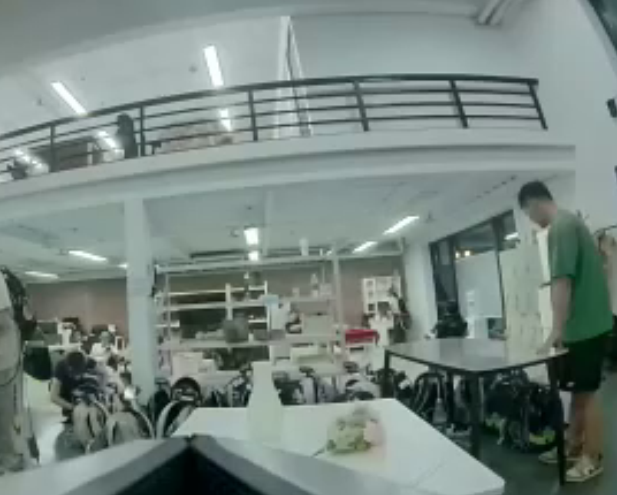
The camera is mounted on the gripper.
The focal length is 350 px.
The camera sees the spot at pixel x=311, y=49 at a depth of 411 cm.
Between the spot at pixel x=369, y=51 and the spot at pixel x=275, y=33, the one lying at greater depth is the spot at pixel x=275, y=33.
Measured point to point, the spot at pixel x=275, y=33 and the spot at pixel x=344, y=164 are 309 cm apart.
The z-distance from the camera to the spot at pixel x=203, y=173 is 339 cm.
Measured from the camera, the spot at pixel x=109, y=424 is 183 cm away.
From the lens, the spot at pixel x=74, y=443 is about 206 cm away.
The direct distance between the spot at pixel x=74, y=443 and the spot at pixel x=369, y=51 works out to 518 cm.
